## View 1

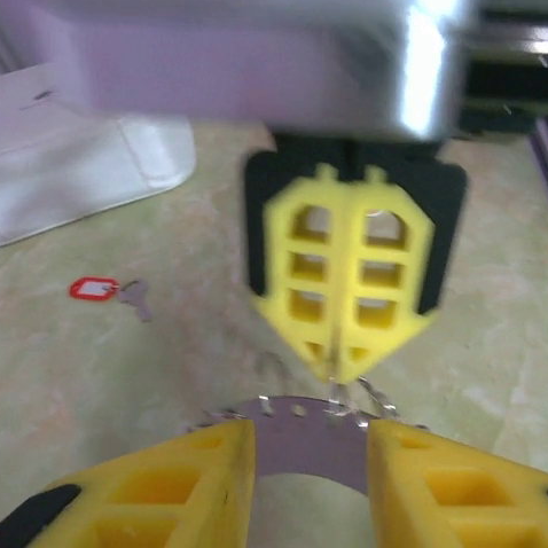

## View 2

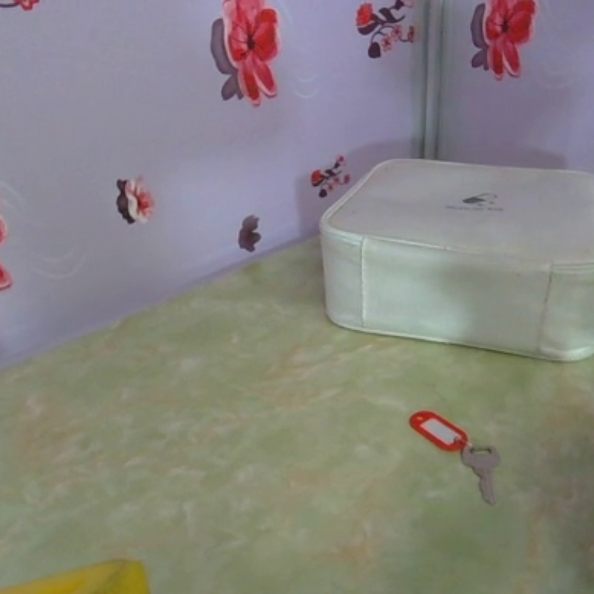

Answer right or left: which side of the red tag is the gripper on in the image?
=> left
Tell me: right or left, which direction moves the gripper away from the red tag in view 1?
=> right
